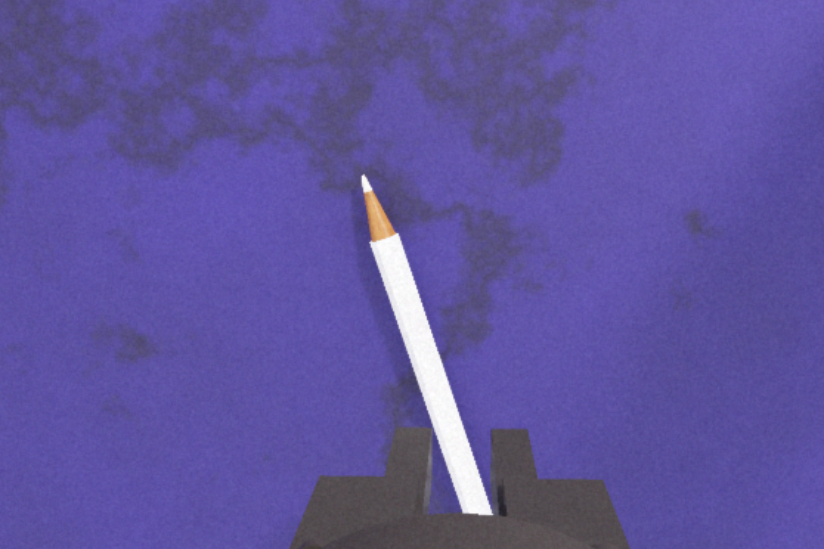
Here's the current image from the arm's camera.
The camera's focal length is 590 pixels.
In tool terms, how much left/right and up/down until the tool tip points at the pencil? left 10 millimetres, up 10 millimetres
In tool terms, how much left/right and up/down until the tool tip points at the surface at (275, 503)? left 55 millimetres, down 37 millimetres
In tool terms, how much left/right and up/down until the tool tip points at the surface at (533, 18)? right 19 millimetres, up 100 millimetres
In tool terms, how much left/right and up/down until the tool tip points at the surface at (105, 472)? left 102 millimetres, down 25 millimetres
